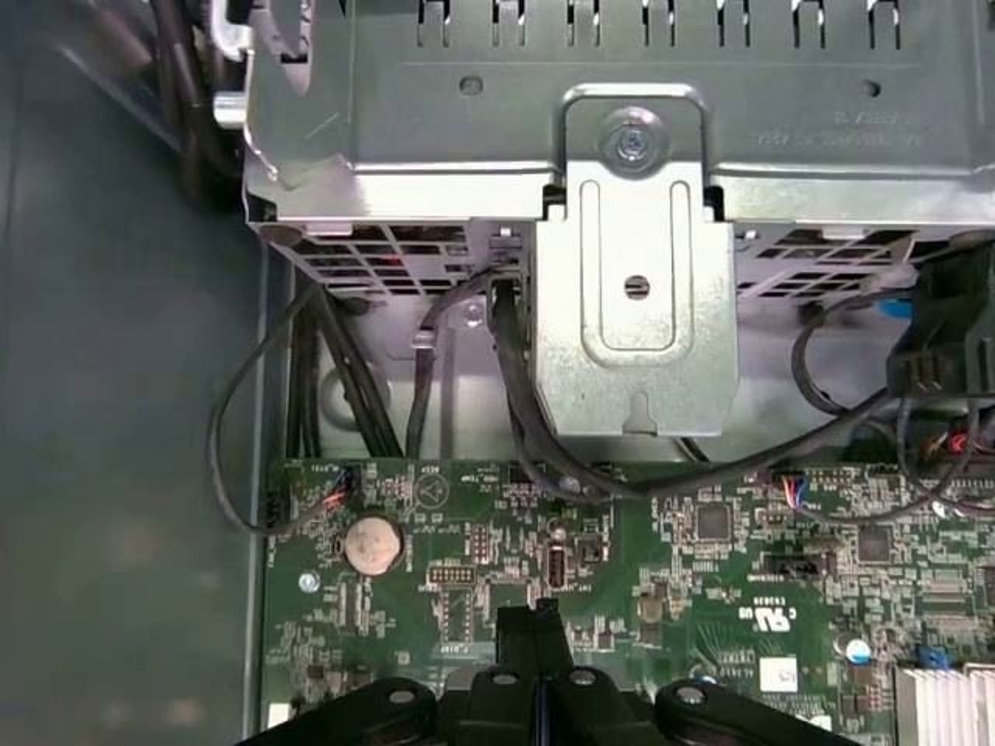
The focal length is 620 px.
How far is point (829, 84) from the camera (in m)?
0.152
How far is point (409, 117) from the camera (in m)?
0.153
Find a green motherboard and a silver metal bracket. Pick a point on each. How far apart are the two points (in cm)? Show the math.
Green motherboard: at (712, 583), depth ≈ 22.1 cm
Silver metal bracket: at (633, 333), depth ≈ 14.7 cm
Difference in the image plane ≈ 9.6 cm
Depth difference = 22.1 - 14.7 = 7.4 cm
Straight-line distance = √(difference in the image plane² + depth difference²) = √(9.6² + 7.4²) = 12.1 cm
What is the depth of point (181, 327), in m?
0.170
